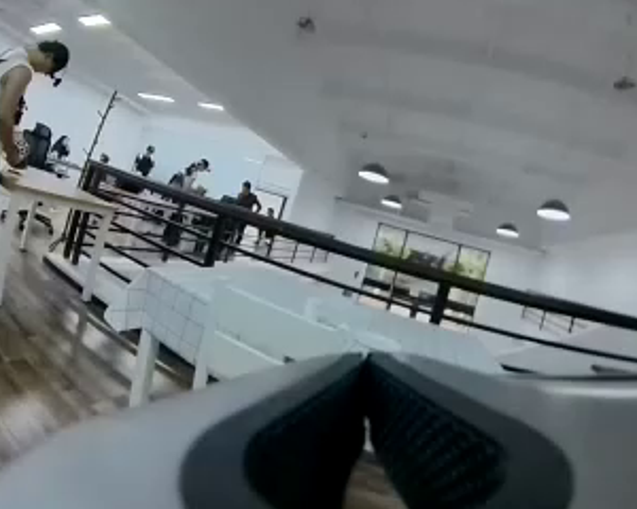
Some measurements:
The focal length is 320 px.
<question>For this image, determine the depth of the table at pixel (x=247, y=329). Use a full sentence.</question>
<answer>Looking through the camera, the table at pixel (x=247, y=329) is about 81.1 centimeters away.</answer>
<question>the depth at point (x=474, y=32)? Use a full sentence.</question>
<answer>Along the camera's viewing axis, point (x=474, y=32) is 260.1 centimeters out.</answer>
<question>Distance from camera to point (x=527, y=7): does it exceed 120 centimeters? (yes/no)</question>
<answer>Yes.</answer>
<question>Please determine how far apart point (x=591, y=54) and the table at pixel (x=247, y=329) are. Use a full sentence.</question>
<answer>Taking depth into account, point (x=591, y=54) and the table at pixel (x=247, y=329) are 388.9 centimeters apart.</answer>
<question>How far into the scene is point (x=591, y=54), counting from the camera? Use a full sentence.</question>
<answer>The distance from the camera to point (x=591, y=54) is 214.2 centimeters.</answer>
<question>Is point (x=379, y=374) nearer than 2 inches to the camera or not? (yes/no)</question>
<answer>No.</answer>
